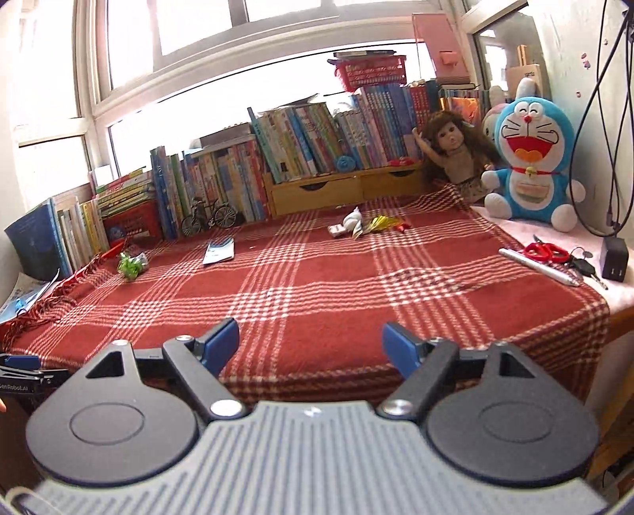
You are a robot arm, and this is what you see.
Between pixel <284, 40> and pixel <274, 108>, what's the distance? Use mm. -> 281 millimeters
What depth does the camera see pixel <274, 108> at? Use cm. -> 79.2 centimeters
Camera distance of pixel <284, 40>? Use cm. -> 79.3 centimeters
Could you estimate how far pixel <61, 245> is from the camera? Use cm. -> 59.0 centimeters
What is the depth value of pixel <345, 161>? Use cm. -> 75.4 centimeters
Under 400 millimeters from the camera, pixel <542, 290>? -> Yes
